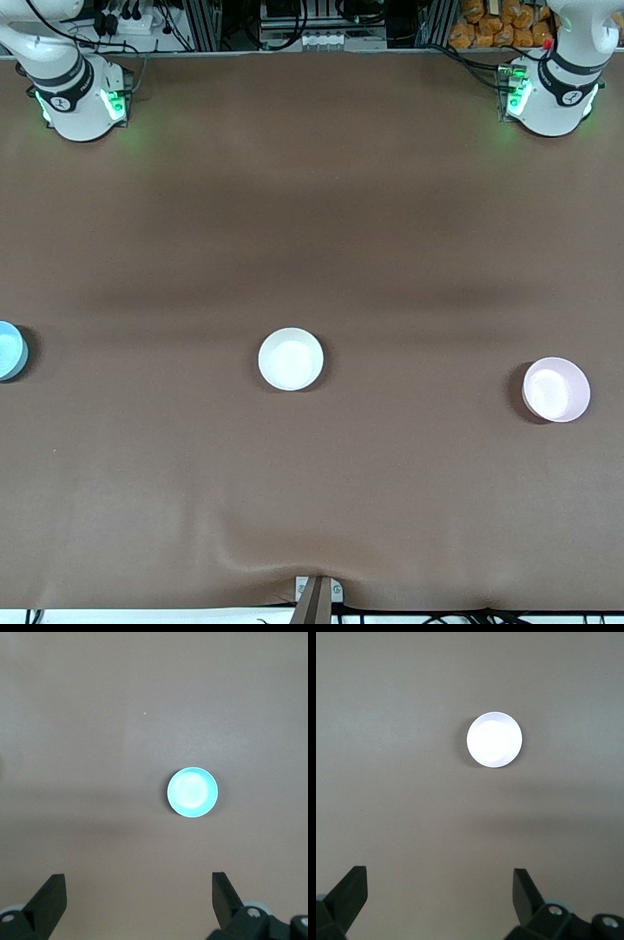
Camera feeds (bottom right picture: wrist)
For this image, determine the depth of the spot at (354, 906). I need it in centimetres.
~13.1 centimetres
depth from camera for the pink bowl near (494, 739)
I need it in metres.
~0.590 metres
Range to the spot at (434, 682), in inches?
~22.6 inches
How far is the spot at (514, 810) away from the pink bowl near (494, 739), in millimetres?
~178 millimetres
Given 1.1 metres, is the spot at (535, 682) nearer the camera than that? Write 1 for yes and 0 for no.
1
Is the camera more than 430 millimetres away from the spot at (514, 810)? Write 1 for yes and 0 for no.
1
